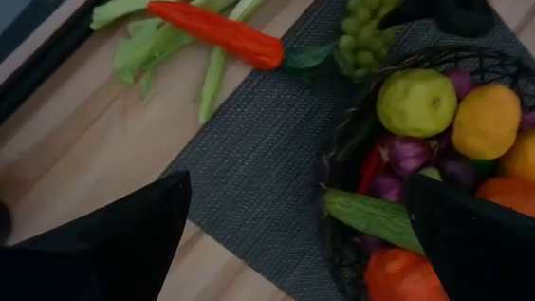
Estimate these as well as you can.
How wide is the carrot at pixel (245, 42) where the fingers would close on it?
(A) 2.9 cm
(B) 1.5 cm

A

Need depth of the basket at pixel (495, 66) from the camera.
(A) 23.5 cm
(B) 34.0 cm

B

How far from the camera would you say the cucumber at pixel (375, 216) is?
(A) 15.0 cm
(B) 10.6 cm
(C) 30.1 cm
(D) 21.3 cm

C

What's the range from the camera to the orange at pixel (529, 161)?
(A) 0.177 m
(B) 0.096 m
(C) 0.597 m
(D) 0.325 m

D

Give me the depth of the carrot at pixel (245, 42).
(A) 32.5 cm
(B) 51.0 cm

A

